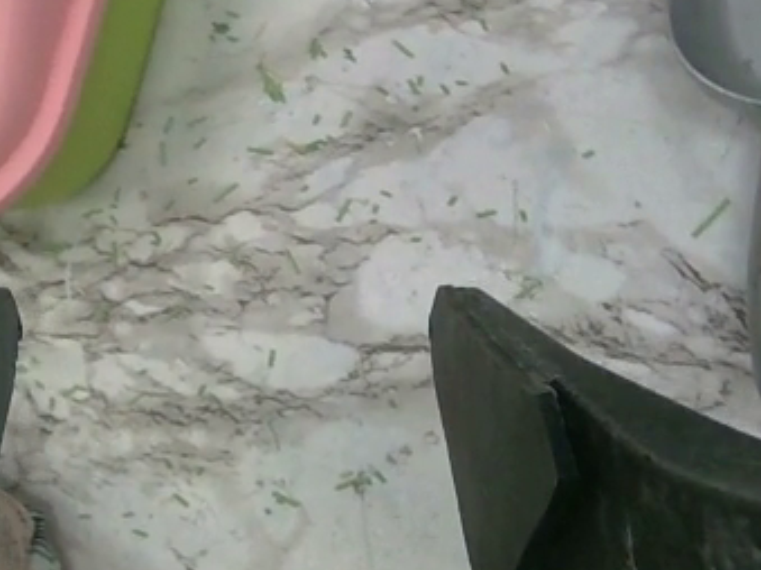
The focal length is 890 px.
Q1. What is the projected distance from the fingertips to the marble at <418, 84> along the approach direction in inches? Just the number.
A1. 7.9

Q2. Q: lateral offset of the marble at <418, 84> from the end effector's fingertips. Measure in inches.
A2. right by 3.0

